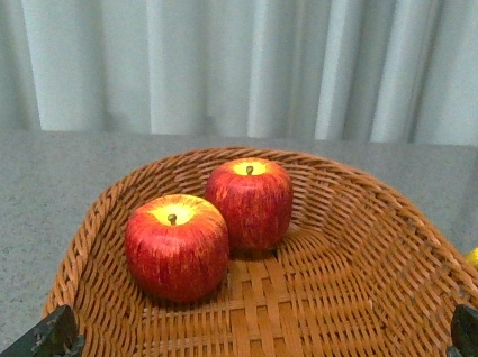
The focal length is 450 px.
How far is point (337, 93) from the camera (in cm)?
62.3
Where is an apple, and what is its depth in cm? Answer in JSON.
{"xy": [177, 232], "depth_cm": 28.1}
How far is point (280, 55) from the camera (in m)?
0.611
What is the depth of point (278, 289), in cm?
32.9
